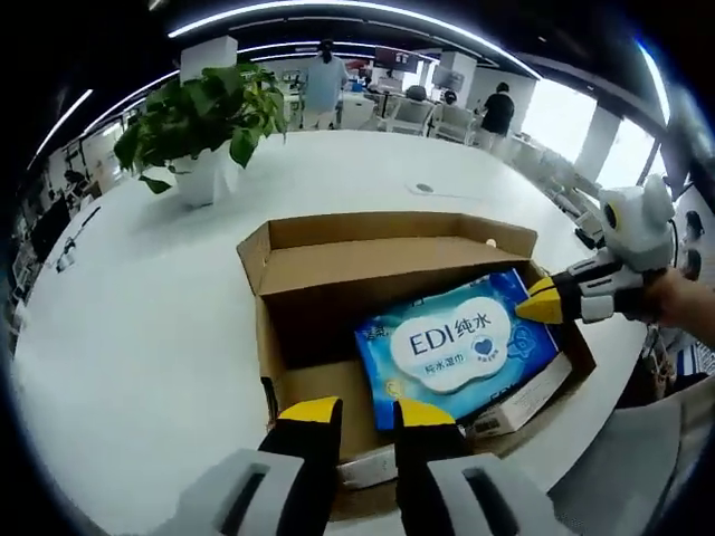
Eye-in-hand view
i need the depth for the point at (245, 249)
That's 153 mm.
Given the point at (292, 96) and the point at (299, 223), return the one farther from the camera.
The point at (292, 96) is further away.
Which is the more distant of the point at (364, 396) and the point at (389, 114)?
Probably the point at (389, 114).
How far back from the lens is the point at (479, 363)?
The camera is 164 mm from the point at (479, 363).
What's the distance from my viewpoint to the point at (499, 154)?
Its depth is about 2690 mm.
